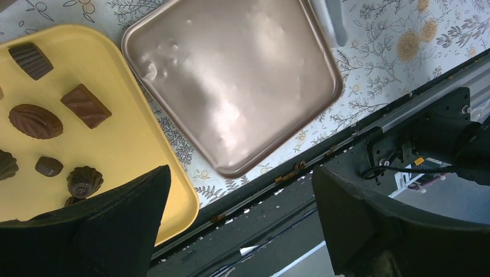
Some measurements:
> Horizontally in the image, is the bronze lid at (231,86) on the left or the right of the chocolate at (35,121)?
right
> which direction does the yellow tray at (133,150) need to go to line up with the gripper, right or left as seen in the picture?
right
